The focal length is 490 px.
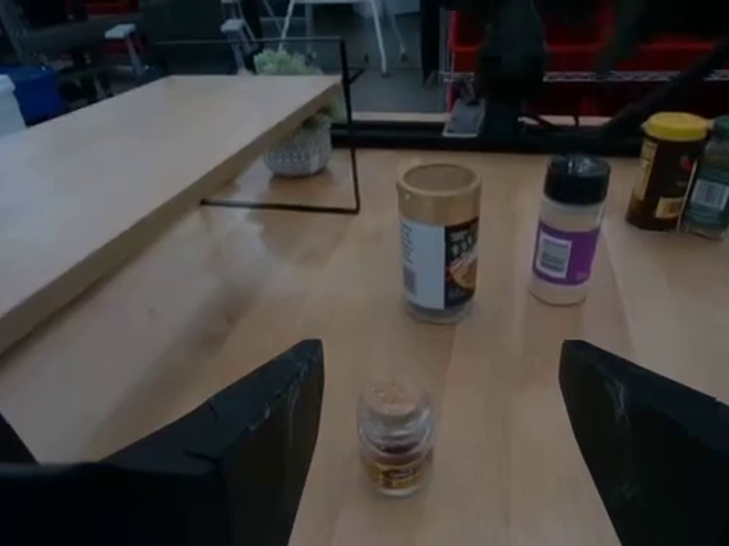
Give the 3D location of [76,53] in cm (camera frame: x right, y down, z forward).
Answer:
(-194.4, -148.9, 346.9)

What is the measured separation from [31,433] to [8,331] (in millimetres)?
184

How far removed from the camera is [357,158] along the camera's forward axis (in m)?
0.684

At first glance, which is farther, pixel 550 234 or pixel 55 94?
pixel 55 94

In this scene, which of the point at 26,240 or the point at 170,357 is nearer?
the point at 26,240

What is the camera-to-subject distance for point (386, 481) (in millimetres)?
255

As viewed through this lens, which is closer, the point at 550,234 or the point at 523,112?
the point at 550,234

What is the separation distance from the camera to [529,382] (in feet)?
1.050

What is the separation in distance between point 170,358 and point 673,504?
1.172ft

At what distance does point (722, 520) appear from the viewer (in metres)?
0.058

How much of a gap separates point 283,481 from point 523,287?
1.183 feet

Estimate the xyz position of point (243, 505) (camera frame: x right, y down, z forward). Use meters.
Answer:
(-0.016, 0.031, 0.066)

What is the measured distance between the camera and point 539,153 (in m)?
0.653

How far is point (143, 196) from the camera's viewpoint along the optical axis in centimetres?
26.3

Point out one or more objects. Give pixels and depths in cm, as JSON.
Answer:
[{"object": "white garlic-powder jar", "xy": [570, 229], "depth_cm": 34.7}, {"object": "tan-lidded jar", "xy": [439, 241], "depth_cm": 33.4}]

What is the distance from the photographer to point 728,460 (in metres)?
0.057

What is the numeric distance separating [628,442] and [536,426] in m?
0.231

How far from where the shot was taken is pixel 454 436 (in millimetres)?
291
